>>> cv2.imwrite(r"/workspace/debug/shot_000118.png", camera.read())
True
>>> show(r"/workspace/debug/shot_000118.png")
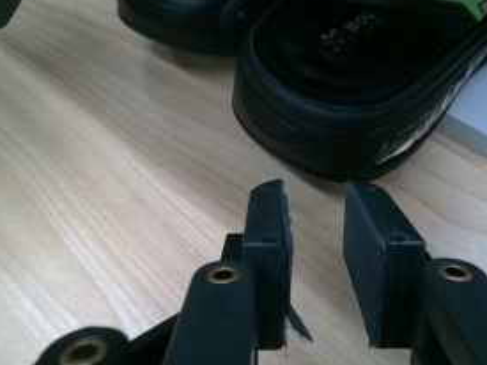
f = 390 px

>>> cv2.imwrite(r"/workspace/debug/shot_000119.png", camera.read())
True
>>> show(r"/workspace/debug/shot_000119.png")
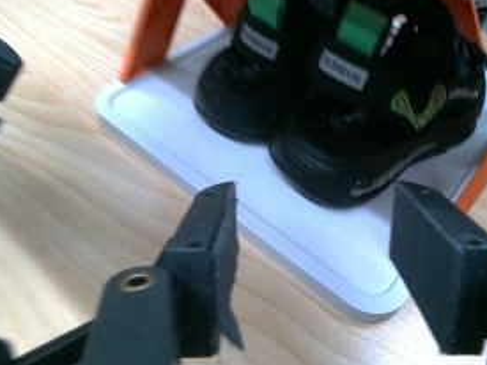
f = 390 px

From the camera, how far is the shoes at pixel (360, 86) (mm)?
181 mm
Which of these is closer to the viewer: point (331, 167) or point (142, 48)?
Point (331, 167)
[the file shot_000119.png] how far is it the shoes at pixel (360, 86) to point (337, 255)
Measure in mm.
89 mm
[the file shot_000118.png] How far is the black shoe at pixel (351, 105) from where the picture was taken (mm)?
117 mm
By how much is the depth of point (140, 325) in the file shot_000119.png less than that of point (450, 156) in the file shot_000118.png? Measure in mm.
89 mm
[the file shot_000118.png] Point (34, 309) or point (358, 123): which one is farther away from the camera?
Point (34, 309)
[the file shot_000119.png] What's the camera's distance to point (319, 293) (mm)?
197 mm
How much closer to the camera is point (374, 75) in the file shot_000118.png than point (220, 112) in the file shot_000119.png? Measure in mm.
126 mm
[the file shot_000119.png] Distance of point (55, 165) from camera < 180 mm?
No
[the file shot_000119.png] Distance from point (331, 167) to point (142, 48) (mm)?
166 mm
